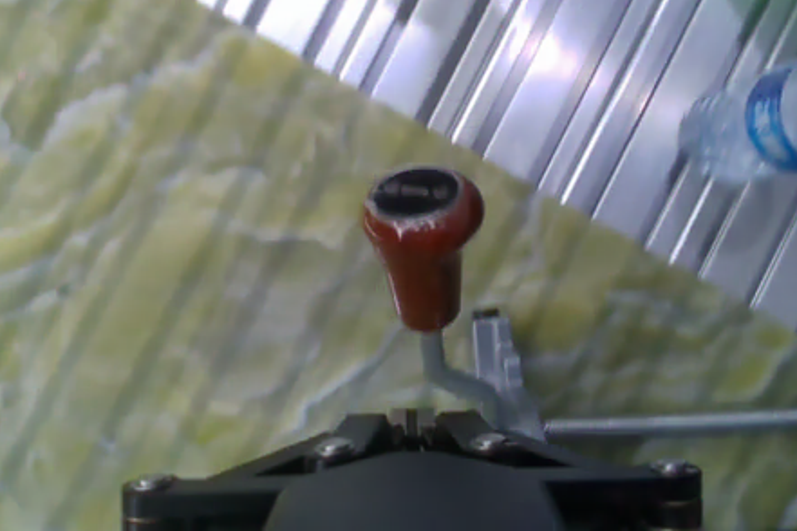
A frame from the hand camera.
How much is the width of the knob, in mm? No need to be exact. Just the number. 37
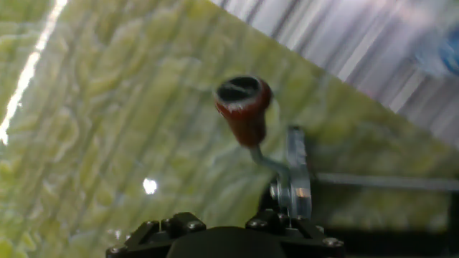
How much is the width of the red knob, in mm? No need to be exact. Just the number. 39
